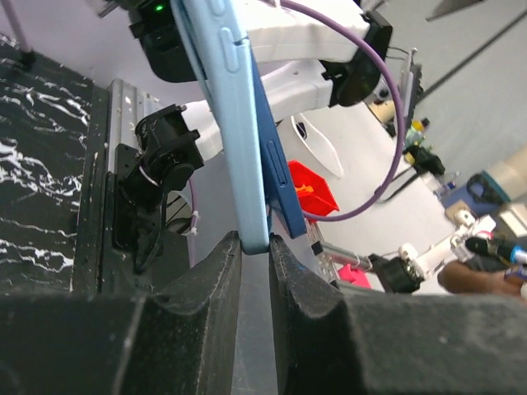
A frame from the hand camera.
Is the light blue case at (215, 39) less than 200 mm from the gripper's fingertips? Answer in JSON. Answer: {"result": true}
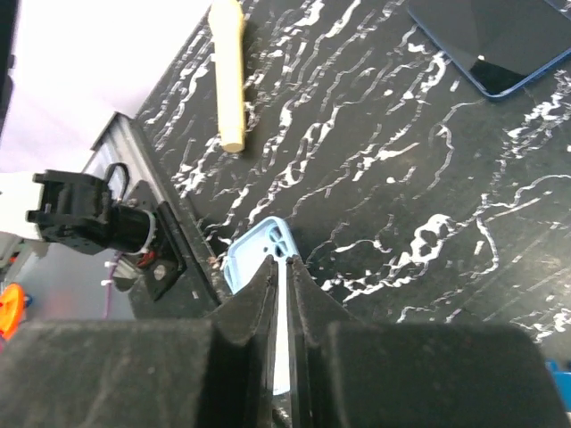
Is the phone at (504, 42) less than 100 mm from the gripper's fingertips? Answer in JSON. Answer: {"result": false}
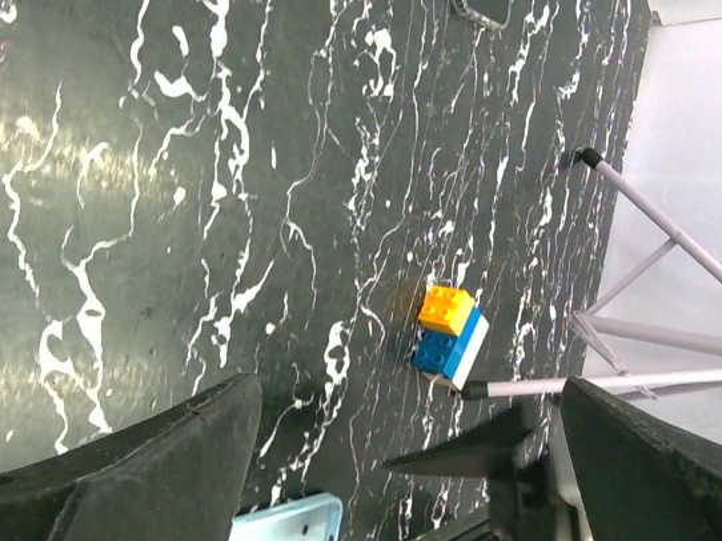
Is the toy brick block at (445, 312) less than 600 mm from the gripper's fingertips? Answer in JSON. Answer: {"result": true}
